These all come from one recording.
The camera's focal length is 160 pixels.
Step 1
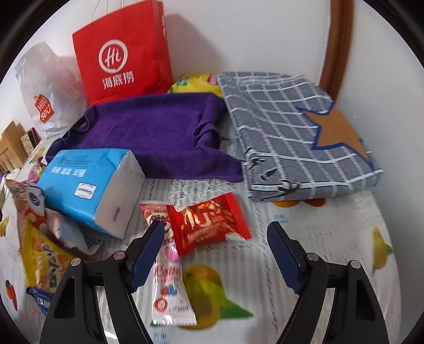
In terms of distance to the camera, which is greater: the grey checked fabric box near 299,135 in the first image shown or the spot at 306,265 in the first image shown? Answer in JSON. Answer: {"value": "grey checked fabric box near 299,135 in the first image shown"}
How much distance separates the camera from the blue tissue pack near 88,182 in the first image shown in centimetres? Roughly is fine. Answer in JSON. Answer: {"value_cm": 12}
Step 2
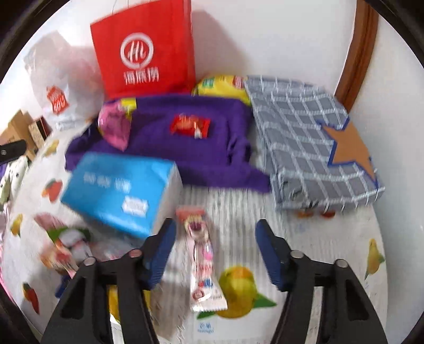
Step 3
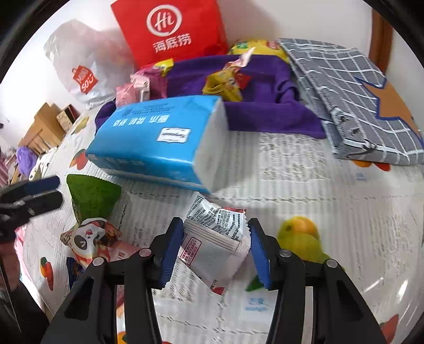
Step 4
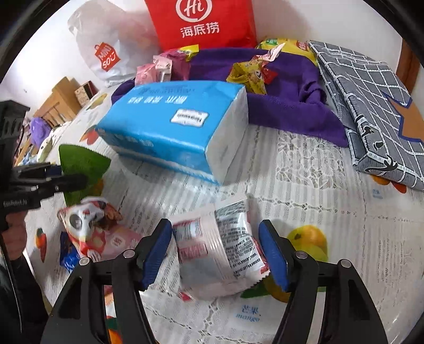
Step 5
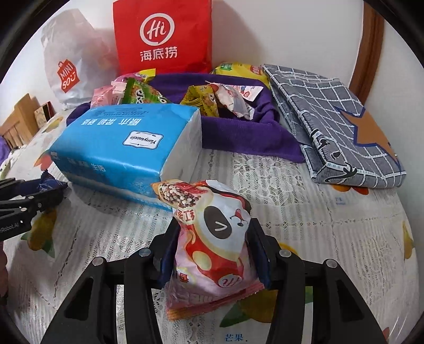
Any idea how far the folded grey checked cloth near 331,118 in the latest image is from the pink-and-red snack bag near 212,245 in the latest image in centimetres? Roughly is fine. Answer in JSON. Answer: {"value_cm": 30}
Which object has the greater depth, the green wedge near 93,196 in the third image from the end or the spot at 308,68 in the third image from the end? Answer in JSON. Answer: {"value": "spot at 308,68 in the third image from the end"}
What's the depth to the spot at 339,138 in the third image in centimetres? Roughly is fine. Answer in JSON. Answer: {"value_cm": 14}
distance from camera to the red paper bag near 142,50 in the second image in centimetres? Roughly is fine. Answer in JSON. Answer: {"value_cm": 23}
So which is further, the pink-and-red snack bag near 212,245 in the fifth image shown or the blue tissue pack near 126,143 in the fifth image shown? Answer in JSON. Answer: {"value": "blue tissue pack"}
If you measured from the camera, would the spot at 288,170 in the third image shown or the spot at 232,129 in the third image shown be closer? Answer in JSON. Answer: {"value": "spot at 288,170 in the third image shown"}
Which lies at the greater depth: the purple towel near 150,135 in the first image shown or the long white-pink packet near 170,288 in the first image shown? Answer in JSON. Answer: {"value": "purple towel"}
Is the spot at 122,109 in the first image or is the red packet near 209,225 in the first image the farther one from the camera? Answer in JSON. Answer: {"value": "spot at 122,109 in the first image"}
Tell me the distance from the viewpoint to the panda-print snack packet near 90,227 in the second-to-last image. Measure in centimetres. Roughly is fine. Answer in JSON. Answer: {"value_cm": 9}
